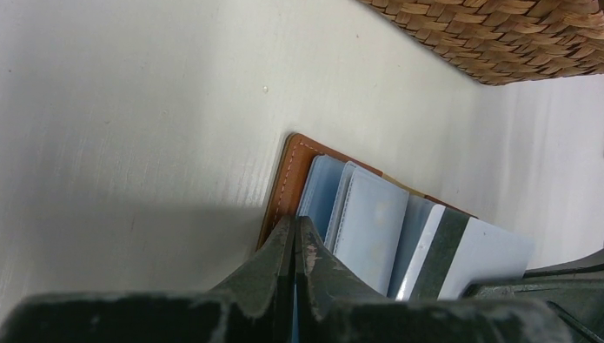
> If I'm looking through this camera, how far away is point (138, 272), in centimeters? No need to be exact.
12 centimeters
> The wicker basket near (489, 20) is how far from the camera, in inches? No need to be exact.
7 inches
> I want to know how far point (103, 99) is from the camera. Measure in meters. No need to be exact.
0.11 meters
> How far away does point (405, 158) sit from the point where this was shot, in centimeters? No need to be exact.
21 centimeters
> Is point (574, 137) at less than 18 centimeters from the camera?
Nope
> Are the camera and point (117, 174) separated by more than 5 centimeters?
Yep
